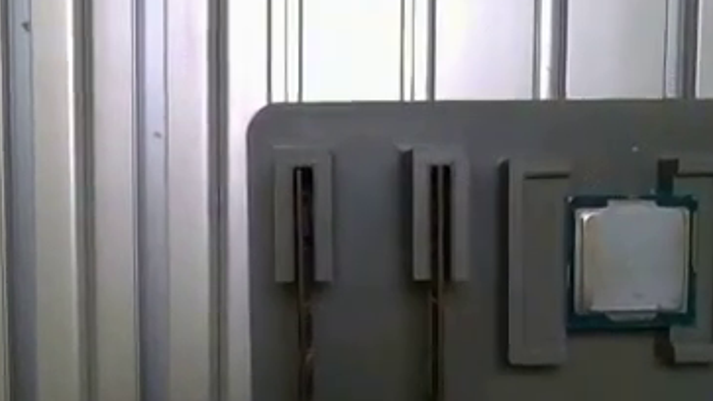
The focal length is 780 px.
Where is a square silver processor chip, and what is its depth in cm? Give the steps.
Location: (631, 244)
Opposite edges: (631, 199), (631, 319)
Size in the image = 319 − 199 = 120 px
Actual size ≈ 3.3 cm
Depth = focal length × actual size ÷ size in the image = 780 × 3.3 ÷ 120 = 21.4 cm
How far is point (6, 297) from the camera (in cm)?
23.1
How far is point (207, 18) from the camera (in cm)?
22.7
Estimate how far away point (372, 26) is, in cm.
22.7
